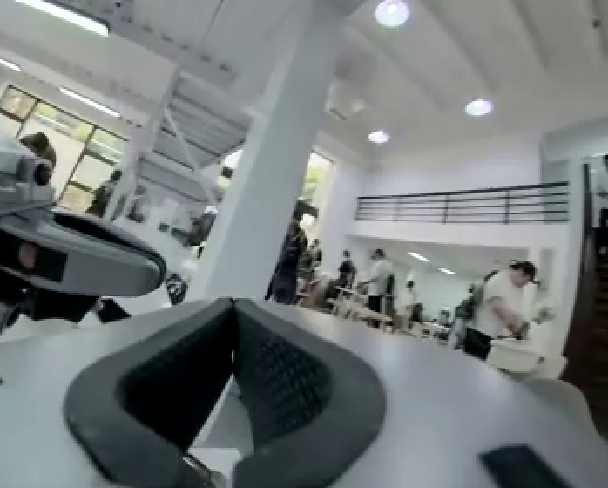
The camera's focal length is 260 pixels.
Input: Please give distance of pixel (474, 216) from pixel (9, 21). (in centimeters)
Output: 933 centimeters
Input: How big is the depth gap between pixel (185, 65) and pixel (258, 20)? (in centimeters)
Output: 47 centimeters
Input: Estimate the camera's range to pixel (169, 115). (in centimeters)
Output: 99 centimeters
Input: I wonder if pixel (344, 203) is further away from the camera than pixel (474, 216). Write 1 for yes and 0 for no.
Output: 1
